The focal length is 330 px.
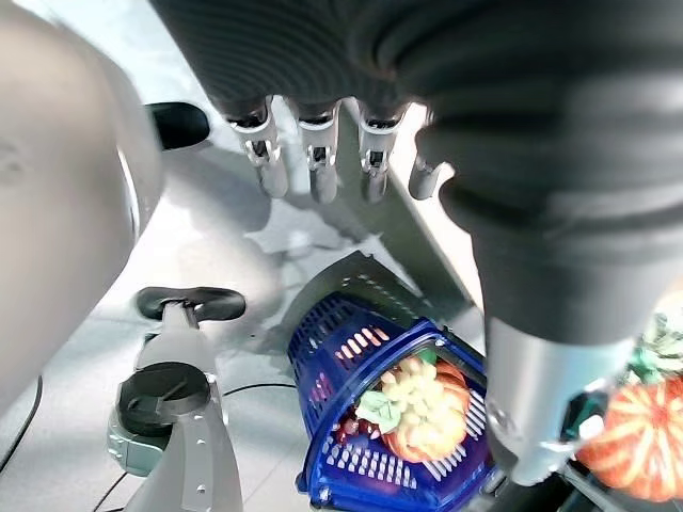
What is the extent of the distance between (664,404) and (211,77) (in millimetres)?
684

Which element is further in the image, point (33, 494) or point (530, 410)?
point (33, 494)

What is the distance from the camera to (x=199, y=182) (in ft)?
2.052

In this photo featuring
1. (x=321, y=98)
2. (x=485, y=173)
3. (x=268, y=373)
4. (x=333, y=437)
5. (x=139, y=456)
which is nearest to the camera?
(x=485, y=173)

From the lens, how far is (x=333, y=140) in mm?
156

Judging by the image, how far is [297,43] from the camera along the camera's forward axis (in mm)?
67

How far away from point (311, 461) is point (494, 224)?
0.538 m

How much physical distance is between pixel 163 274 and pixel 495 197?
716mm

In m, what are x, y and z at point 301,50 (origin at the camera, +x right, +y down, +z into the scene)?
(-0.010, -0.046, 0.069)

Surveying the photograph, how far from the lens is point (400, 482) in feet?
2.077

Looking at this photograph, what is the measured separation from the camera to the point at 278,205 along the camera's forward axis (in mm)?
691

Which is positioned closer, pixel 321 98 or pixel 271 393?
pixel 321 98

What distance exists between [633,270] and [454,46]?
0.154ft

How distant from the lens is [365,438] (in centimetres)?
63.7

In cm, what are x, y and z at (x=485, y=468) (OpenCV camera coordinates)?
(27.9, 39.5, 68.2)

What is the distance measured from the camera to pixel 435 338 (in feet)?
1.568

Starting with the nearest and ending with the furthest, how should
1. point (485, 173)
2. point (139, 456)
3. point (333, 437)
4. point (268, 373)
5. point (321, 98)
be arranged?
point (485, 173) < point (321, 98) < point (139, 456) < point (333, 437) < point (268, 373)

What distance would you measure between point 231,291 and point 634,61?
2.331 feet

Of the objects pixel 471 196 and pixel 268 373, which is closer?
pixel 471 196

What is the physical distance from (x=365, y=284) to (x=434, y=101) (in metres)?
0.764

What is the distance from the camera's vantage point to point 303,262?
756 millimetres

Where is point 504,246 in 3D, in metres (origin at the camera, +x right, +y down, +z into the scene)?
(0.030, -0.005, 0.065)

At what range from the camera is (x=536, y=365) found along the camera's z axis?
0.070 meters
